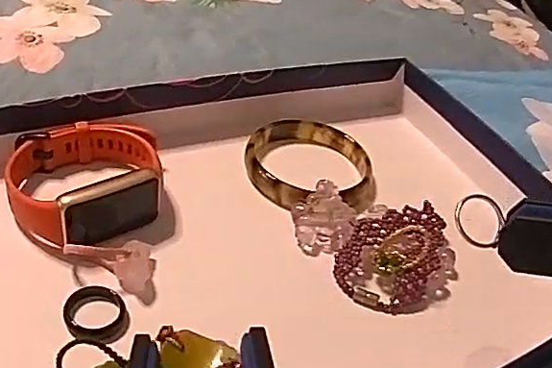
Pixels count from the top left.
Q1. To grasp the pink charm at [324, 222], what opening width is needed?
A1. 27 mm

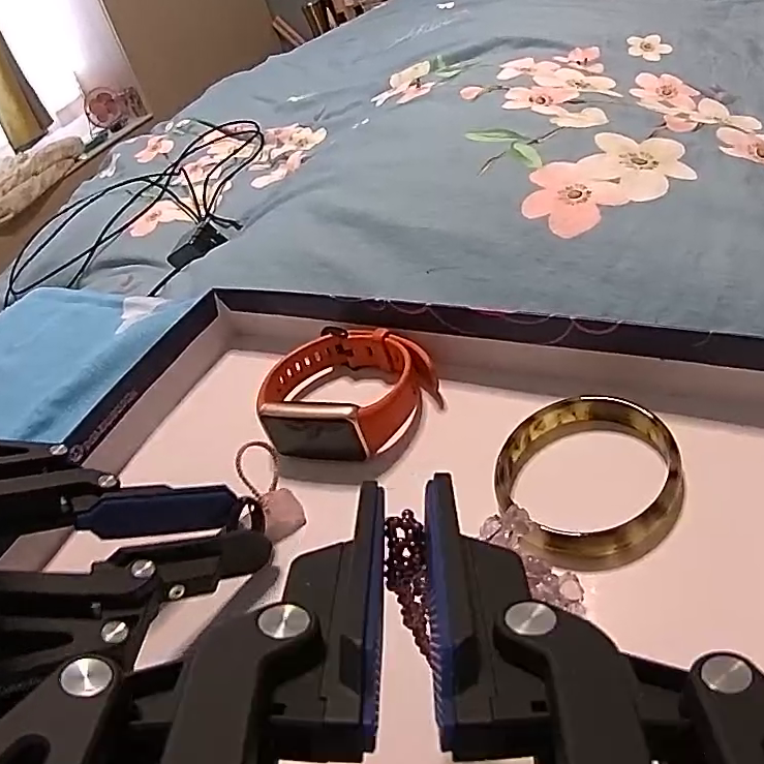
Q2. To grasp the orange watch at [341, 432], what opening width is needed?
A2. 68 mm

